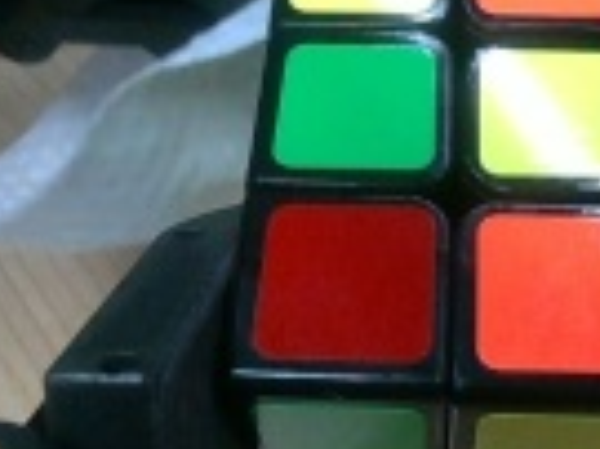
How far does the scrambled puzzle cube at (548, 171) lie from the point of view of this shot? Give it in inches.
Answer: 3.0 in
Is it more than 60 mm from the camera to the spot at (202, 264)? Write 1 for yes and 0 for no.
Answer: 1
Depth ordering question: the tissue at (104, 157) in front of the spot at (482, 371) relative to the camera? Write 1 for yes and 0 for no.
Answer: 0
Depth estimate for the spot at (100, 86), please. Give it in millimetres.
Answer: 133 mm
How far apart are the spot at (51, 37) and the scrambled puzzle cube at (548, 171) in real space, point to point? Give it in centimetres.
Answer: 7.3 cm
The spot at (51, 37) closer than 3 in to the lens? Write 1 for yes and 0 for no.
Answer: 0
